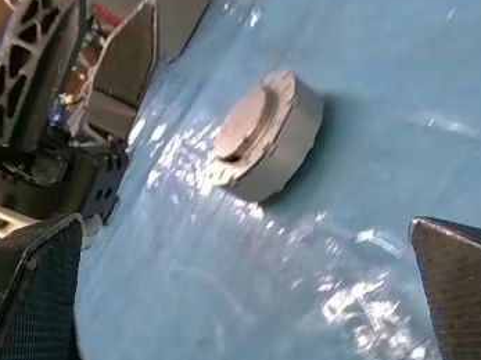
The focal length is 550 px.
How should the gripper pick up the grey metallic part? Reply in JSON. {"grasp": "close the fingers on opposite sides of its outer rim", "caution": "avoid snagging the loose blue sheet underneath"}
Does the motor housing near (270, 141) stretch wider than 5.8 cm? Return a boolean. true
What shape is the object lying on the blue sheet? A short, thick cylinder
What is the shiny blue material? It looks like a plastic sheet covering the work surface.
